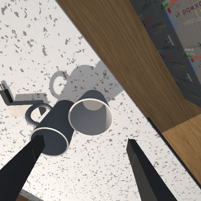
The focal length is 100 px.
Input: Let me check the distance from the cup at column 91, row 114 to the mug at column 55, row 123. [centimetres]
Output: 10.2
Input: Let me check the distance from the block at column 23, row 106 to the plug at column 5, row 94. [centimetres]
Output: 5.9
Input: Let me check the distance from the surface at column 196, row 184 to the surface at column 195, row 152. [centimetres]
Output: 114.1
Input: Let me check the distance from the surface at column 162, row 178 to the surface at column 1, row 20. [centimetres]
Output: 67.0
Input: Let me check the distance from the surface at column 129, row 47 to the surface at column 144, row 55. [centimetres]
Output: 13.5
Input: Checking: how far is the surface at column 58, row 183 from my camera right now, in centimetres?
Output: 43.8
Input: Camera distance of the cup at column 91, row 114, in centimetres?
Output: 26.7
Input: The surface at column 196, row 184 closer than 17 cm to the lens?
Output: No.
